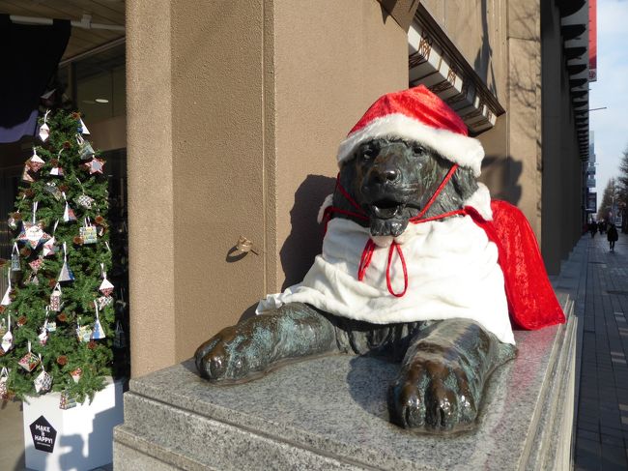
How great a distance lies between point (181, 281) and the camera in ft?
11.0

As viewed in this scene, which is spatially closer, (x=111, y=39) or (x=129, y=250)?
(x=129, y=250)

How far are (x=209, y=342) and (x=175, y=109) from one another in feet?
6.32

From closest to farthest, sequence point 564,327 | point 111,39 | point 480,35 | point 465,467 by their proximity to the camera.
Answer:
1. point 465,467
2. point 564,327
3. point 111,39
4. point 480,35

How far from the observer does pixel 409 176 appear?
2170 millimetres

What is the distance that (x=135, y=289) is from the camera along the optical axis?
3.27 meters

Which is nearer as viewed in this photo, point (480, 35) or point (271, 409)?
point (271, 409)

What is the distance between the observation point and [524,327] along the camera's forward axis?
2.95 metres

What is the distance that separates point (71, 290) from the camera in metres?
3.81

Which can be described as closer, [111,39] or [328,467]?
[328,467]

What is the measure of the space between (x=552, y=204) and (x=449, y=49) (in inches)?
343

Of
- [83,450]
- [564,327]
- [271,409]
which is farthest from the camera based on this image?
[83,450]

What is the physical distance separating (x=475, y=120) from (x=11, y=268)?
7.62 m

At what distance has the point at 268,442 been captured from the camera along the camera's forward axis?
5.36ft

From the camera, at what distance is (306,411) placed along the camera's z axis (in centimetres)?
174

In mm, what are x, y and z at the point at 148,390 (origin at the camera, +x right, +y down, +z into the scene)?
(-699, 652, 2049)

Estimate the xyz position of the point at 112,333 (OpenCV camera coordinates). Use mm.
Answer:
(-1646, 798, 3969)

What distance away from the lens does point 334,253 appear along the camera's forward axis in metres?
2.56

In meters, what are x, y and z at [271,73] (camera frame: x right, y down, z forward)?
(-0.26, -0.96, 2.88)

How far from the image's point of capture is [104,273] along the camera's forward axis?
3.93 metres

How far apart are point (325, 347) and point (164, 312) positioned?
1439 millimetres

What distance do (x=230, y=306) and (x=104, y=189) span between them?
1.71 metres

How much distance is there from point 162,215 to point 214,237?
0.45 m
